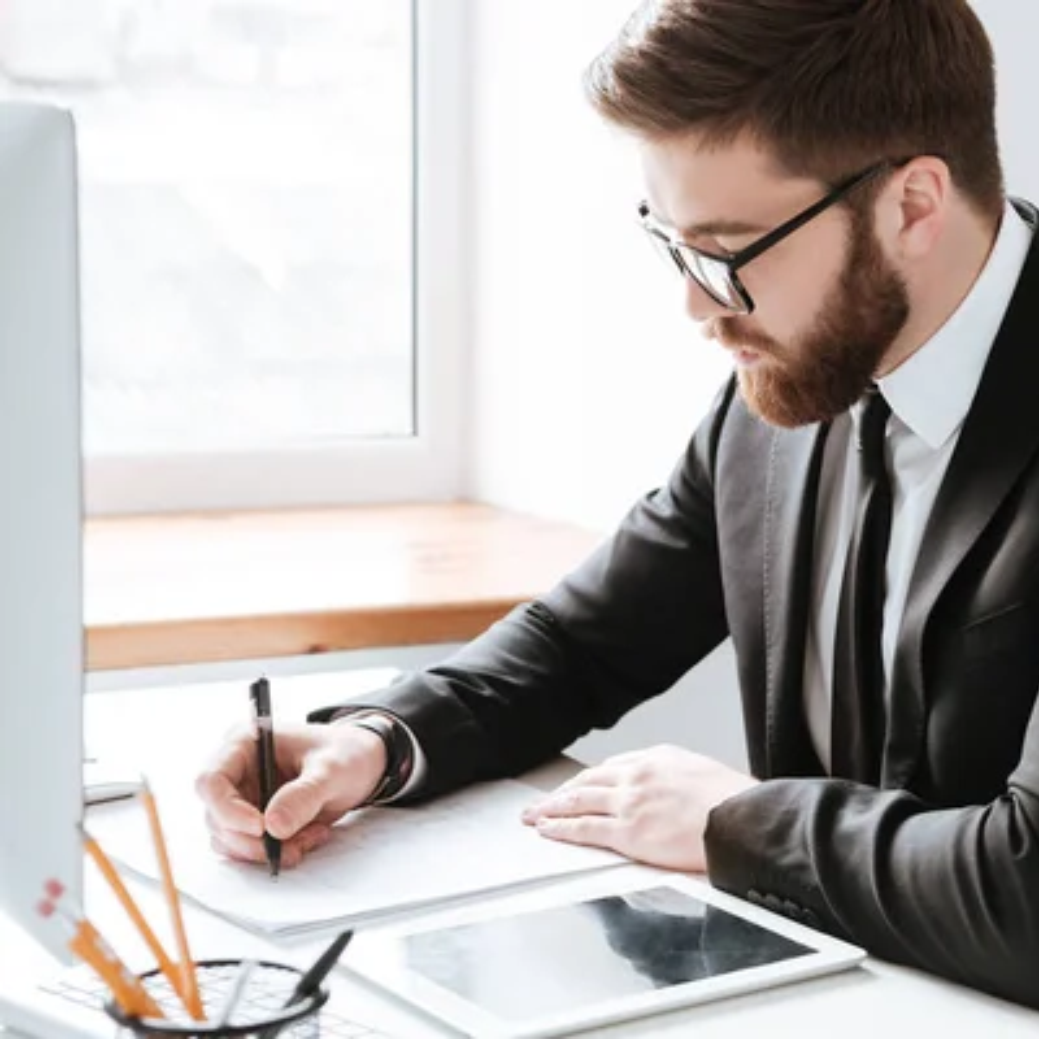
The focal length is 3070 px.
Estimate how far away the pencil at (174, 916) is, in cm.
140.7
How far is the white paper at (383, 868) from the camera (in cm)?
175.1
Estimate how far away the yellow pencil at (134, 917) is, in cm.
141.4
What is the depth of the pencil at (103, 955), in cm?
137.5
